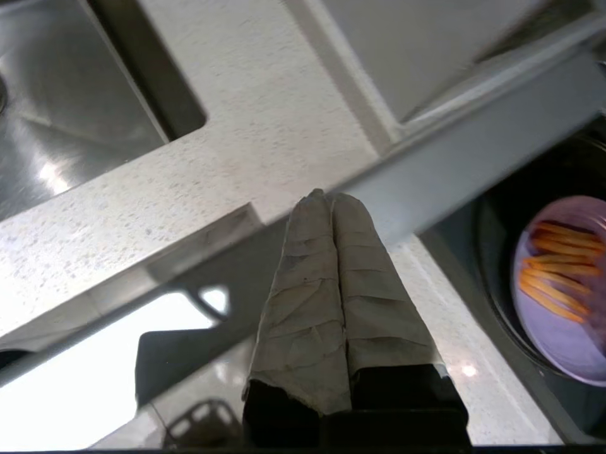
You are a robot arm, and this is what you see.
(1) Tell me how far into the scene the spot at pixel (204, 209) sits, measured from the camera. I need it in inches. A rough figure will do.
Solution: 17 in
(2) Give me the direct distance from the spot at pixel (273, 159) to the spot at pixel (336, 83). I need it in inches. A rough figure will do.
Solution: 5 in
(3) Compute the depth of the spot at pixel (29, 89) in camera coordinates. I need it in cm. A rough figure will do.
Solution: 63 cm
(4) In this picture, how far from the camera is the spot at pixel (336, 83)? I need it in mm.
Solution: 493 mm
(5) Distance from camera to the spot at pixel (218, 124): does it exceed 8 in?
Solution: Yes
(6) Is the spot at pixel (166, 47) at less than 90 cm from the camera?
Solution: Yes
